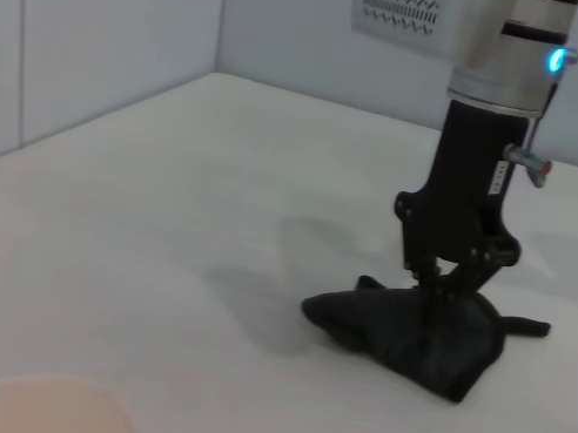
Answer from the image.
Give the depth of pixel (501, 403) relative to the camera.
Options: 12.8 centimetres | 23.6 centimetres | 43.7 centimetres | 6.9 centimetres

43.7 centimetres

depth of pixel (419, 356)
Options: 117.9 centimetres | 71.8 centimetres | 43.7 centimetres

43.7 centimetres

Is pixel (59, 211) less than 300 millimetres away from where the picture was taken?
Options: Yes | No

No

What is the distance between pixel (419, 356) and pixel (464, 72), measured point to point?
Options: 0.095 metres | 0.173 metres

0.173 metres

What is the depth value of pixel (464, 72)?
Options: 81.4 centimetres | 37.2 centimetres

37.2 centimetres

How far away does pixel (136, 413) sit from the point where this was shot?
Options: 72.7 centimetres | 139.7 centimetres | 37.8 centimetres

37.8 centimetres

